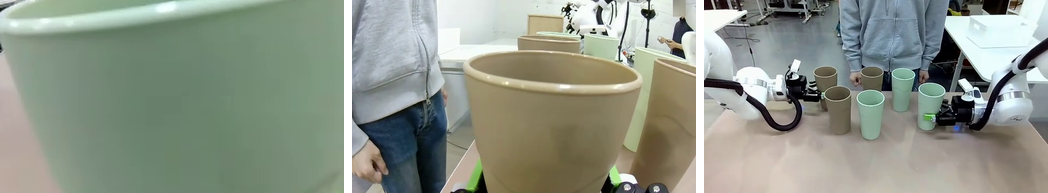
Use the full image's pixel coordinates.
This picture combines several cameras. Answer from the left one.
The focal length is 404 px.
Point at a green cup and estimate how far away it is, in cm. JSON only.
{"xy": [193, 116], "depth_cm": 5.9}
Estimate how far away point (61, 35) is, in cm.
5.7
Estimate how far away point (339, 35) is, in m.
0.06
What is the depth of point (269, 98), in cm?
6.0
